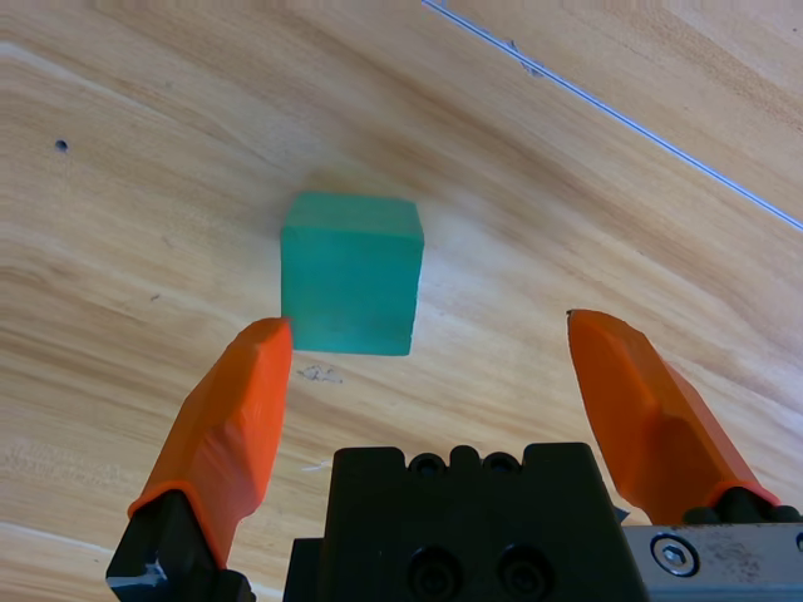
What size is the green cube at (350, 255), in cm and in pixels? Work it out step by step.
True size ≈ 5.3 cm
Opposite edges: (343, 352), (355, 196)
Size in the image = sqrt((355 - 343)^2 + (352 - 196)^2) = 156 px
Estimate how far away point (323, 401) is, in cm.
21.3
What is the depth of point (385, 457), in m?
0.080
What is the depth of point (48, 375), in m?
0.200
